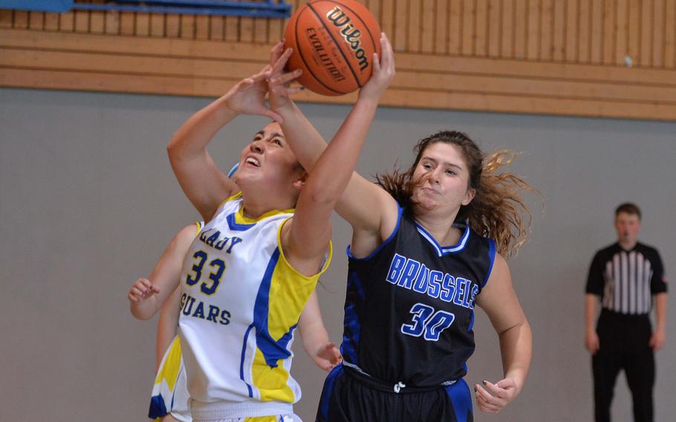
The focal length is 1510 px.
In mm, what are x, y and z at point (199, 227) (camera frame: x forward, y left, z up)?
(6461, 595, -72)

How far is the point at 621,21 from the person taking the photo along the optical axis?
14148 mm

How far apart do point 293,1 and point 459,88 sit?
170 cm

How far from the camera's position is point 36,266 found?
12492mm

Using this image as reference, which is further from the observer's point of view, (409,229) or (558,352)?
(558,352)

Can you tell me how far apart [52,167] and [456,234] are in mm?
6780

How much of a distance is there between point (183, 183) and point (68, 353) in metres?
7.19

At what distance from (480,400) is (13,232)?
7472 millimetres

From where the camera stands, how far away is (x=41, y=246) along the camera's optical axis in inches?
492

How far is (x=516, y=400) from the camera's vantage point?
1366cm

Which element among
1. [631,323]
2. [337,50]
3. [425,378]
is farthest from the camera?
[631,323]

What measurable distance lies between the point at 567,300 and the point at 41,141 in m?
4.94

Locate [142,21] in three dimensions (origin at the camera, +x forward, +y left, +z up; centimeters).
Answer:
(1277, 166, 161)

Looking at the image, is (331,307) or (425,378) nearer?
(425,378)

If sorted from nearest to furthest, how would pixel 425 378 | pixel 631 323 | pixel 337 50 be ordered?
pixel 337 50 < pixel 425 378 < pixel 631 323

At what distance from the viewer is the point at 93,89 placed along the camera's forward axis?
1261cm

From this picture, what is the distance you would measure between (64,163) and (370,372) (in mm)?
7118

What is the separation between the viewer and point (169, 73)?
41.8 ft

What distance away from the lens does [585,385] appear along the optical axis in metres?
13.8

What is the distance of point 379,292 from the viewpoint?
5.91 m

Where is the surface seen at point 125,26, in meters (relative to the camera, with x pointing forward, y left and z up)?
(12.70, 1.79, 1.56)

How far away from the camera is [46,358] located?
40.7 ft

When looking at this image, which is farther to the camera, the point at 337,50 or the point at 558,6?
the point at 558,6
